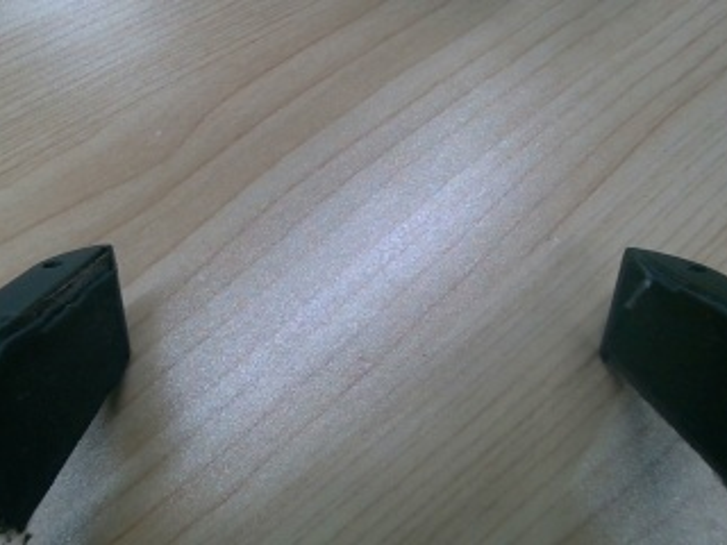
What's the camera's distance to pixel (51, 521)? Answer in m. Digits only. 0.082
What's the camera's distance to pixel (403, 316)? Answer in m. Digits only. 0.101
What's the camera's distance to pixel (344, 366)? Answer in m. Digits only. 0.096
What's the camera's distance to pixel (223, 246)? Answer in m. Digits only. 0.104
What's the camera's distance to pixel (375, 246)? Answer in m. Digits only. 0.107
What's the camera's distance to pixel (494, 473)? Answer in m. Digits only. 0.091
